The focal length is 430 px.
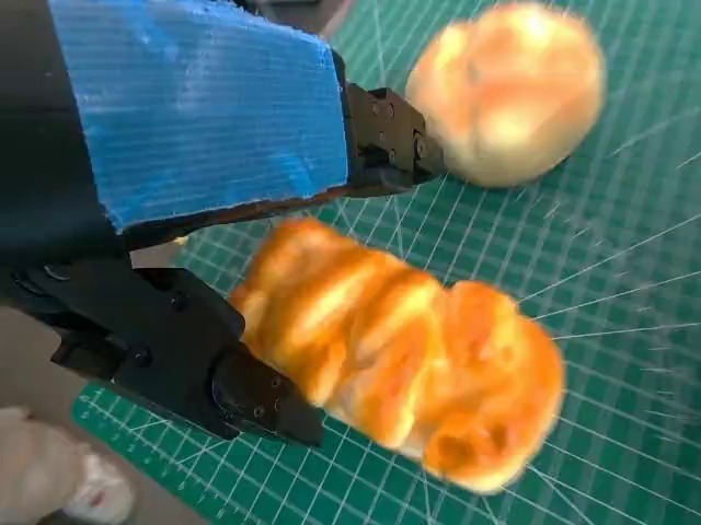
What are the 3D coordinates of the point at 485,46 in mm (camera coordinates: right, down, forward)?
(53, -86, 167)

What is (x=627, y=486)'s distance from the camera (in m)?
0.133

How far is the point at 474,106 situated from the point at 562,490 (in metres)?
0.140

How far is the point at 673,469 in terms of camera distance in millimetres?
133

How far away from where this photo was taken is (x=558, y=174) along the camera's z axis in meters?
0.187

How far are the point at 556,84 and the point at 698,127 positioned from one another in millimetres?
74

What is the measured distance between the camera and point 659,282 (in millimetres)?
158

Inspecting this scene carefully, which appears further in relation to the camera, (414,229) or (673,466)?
(414,229)

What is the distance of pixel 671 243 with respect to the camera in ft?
0.535

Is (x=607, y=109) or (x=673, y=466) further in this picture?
(x=607, y=109)

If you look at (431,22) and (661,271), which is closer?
(661,271)

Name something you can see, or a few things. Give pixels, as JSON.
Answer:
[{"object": "golden twisted bread roll", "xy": [400, 366]}]

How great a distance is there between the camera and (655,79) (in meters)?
0.197

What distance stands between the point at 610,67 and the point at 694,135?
0.052m

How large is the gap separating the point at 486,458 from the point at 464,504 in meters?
0.039

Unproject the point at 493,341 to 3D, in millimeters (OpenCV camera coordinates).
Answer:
(41, 22, 123)

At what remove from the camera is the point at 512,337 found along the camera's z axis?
124 mm

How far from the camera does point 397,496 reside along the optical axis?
14.6 cm
